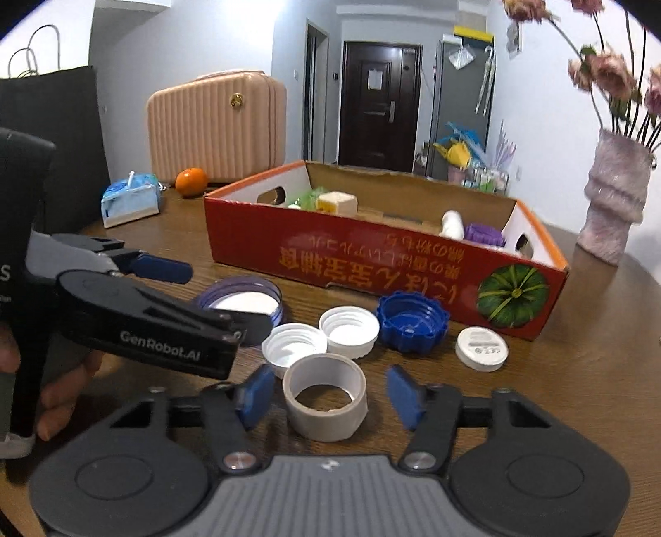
**Let me know the depth of the wide purple lid at pixel (x=242, y=300). Tell me briefly.**
I'd say 249 mm.

**Measure the tissue pack at pixel (x=130, y=198) to the flat white lid at pixel (x=481, y=347), straight line. Tell me briefly.**
It's about 522 mm.

**what is the distance from camera to the pink suitcase at pixel (x=217, y=128) minus the distance to the flat white lid at pixel (x=481, y=347)
Tell me briefly.**
Looks like 301 mm.

**Not the pixel distance, the real one: how far is the pink suitcase at pixel (x=217, y=128) from the red cardboard box at pixel (x=372, y=252)? Tell me briefly.**
Close to 473 mm.

**Pick the farther one: the point at (x=459, y=122) or the point at (x=285, y=413). Tell me briefly.**
The point at (x=459, y=122) is further.

**Depth of the point at (x=481, y=351) from the viewer? Tell me briefly.**
Approximately 198 mm.

**Which sits in front relative to the camera, the red cardboard box at pixel (x=372, y=252) or the tissue pack at pixel (x=130, y=198)? Tell me briefly.**
That would be the red cardboard box.

**Distance of the point at (x=307, y=392) from the lens? Tell me briefly.**
Roughly 178 mm from the viewpoint.

